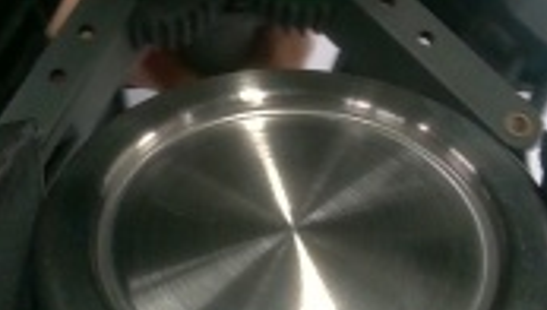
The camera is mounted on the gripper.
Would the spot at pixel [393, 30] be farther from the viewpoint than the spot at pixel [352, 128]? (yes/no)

Yes

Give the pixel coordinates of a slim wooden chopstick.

Not visible

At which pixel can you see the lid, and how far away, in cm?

[295, 251], 8 cm

